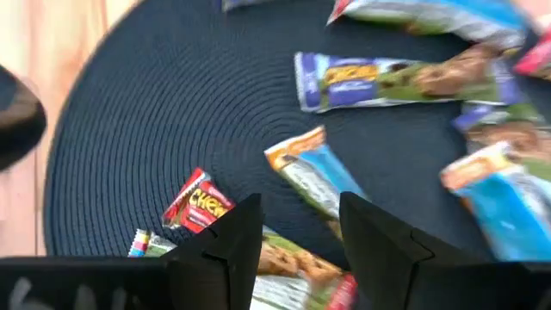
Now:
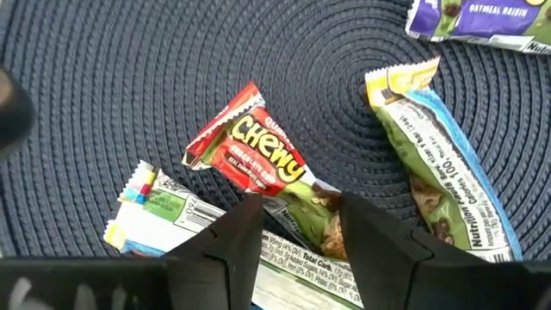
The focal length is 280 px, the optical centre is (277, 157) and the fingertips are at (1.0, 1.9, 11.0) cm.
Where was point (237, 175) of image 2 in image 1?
[196, 227]
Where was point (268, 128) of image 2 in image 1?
[211, 194]
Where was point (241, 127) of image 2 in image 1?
[194, 197]
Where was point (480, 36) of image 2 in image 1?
[350, 104]
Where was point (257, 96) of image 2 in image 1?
[204, 178]
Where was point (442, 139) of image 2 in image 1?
[322, 183]
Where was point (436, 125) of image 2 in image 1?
[317, 174]
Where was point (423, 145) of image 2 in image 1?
[310, 189]
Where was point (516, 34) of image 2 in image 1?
[369, 98]
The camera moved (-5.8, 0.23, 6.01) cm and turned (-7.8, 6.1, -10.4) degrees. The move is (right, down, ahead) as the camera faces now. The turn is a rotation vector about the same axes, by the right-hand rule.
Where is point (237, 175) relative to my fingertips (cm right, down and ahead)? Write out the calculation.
Same point in image 1: (196, 227)
Lens distortion: small
Without the rotation = (196, 227) rotated by (7.8, -6.1, 10.4) degrees = (157, 171)
Shift in x = 157 - 237 = -80 px
Pixels from centre = 157 - 277 = -120 px
Depth = (focal length * move right - pixels from centre * move ahead) / shift = (280 * (-5.8) - (-120) * 6.01) / (-80) = (-1624 - (-721.2)) / (-80) = -902.8 / (-80) = 11.3 cm
Right of the camera = (x - centre x) * depth / focal length = (237 - 277) * 11.3 / 280 = -1.6 cm
Down from the camera = (y - centre y) * depth / focal length = (175 - 157) * 11.3 / 280 = 0.7 cm
From the fingertips = (right, down, depth) - fingertips = (-1.6, 0.7, 11.3) - (1.0, 1.9, 11.0) = (-2.6, -1.2, 0.3) cm
Would the fingertips close on that exact spot? maybe
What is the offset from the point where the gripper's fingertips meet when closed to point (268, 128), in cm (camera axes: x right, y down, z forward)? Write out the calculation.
Same point in image 1: (211, 194)
Lens distortion: small
Without the rotation = (211, 194) rotated by (7.8, -6.1, 10.4) degrees = (177, 141)
Shift in x = 177 - 268 = -91 px
Pixels from centre = 177 - 277 = -100 px
Depth = (focal length * move right - pixels from centre * move ahead) / shift = (280 * (-5.8) - (-100) * 6.01) / (-91) = (-1624 - (-601)) / (-91) = -1023 / (-91) = 11.2 cm
Right of the camera = (x - centre x) * depth / focal length = (268 - 277) * 11.2 / 280 = -0.4 cm
Down from the camera = (y - centre y) * depth / focal length = (128 - 157) * 11.2 / 280 = -1.2 cm
From the fingertips = (right, down, depth) - fingertips = (-0.4, -1.2, 11.2) - (1.0, 1.9, 11.0) = (-1.4, -3.1, 0.2) cm
Would the fingertips close on that exact spot? no
